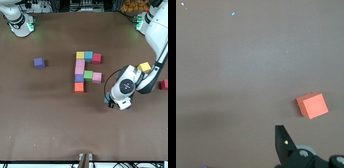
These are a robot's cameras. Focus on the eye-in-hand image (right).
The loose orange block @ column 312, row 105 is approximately 8 cm in width.
